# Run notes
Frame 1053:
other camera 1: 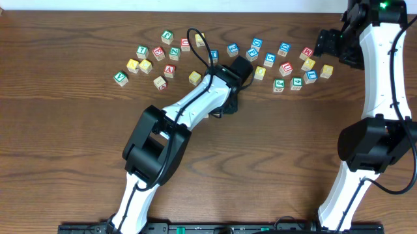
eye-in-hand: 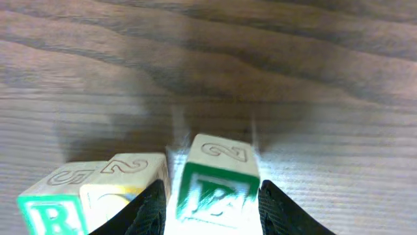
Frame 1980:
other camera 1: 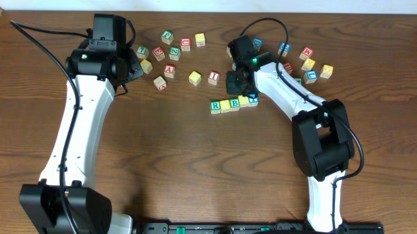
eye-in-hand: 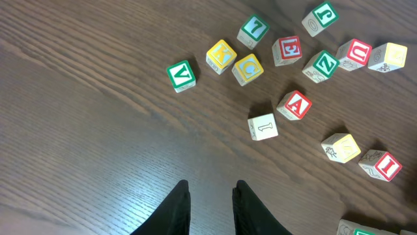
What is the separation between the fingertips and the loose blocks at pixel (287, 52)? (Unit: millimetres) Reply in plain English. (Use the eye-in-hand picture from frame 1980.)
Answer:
Measured from the fingertips, the loose blocks at pixel (287, 52) is 249 millimetres away.
